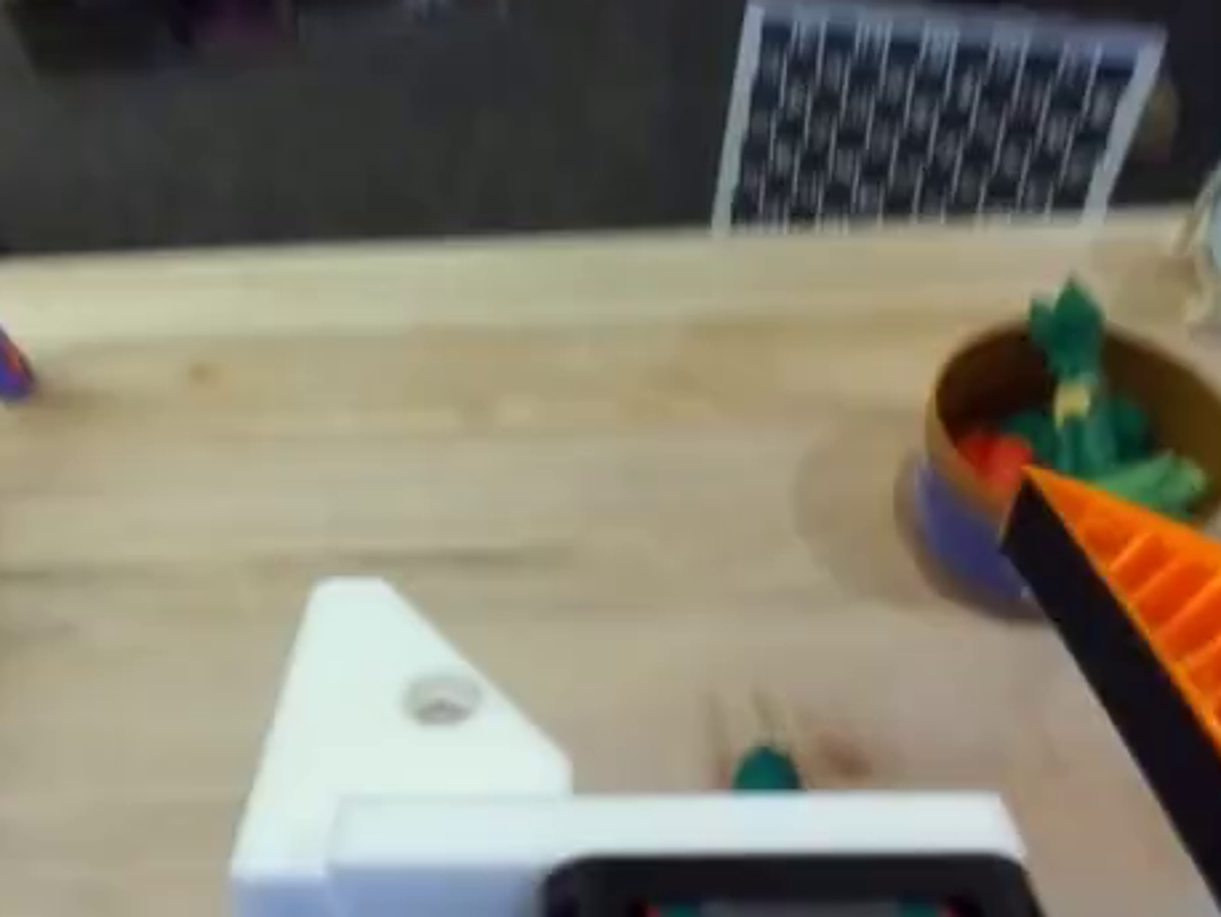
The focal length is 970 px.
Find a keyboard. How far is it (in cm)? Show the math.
Location: (926, 113)
Endpoints: (731, 108), (1130, 139)
Apparent size = √((1130 - 731)² + (139 - 108)²) = 400 px
Actual size ≈ 63.3 cm
Depth = focal length · actual size / apparent size = 970 · 63.3 / 400 = 153.5 cm
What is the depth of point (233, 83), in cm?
276.2
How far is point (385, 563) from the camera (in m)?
0.537
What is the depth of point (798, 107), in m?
1.663
